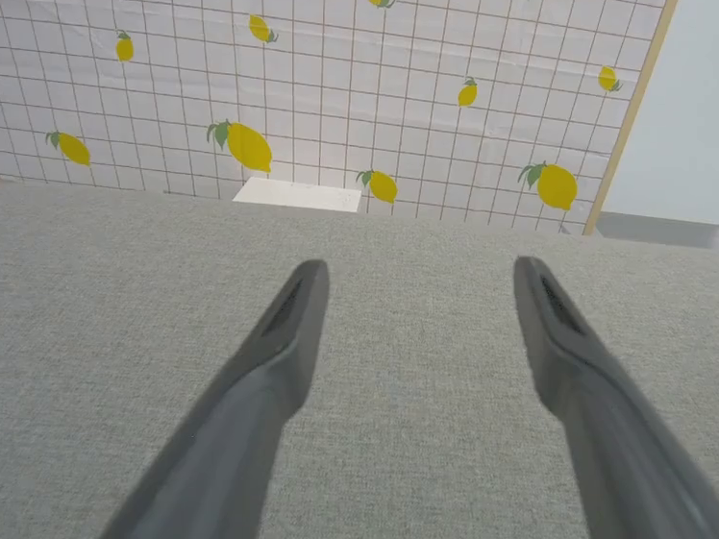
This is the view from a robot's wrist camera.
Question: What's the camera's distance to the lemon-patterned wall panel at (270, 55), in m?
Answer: 0.741 m

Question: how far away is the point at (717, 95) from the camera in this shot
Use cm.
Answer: 84.9 cm

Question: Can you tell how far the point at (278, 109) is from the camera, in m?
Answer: 0.789 m

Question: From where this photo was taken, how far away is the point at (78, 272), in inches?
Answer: 11.9 in

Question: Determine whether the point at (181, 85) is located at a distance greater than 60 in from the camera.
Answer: No

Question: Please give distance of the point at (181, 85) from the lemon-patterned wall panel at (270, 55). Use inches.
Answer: 6.3 in

